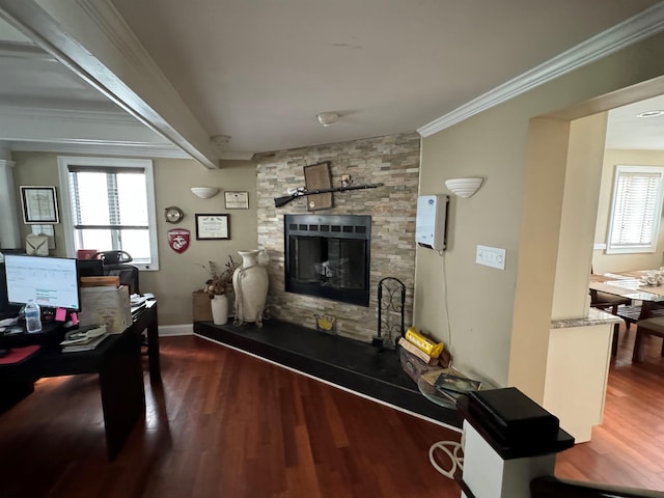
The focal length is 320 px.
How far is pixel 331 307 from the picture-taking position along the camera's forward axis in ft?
11.5

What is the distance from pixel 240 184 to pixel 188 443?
2807 mm

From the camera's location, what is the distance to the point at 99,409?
8.21 feet

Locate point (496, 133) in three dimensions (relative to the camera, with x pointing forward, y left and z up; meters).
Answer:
(1.97, -1.02, 0.72)

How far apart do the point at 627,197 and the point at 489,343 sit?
4.18 metres

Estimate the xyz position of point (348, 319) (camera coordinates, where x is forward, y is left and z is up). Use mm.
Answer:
(3400, -172, -749)

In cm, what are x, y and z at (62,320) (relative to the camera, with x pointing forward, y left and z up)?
(205, 174, -46)

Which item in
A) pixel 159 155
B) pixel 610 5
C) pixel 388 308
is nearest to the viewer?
pixel 610 5

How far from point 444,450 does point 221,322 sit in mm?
2722

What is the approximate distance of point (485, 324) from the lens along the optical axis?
2111 mm

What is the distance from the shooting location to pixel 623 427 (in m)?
2.29

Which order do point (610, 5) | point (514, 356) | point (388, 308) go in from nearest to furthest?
point (610, 5), point (514, 356), point (388, 308)

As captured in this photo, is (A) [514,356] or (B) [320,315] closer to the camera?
(A) [514,356]

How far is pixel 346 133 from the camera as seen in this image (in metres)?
2.89

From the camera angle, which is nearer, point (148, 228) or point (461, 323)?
point (461, 323)

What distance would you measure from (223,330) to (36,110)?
263 cm

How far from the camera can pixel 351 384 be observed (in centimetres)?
272

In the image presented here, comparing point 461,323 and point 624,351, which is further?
point 624,351

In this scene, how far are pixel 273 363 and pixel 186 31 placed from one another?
283cm

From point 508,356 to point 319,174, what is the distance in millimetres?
2374

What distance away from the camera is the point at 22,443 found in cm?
211

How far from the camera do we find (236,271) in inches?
145

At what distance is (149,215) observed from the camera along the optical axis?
3754 millimetres
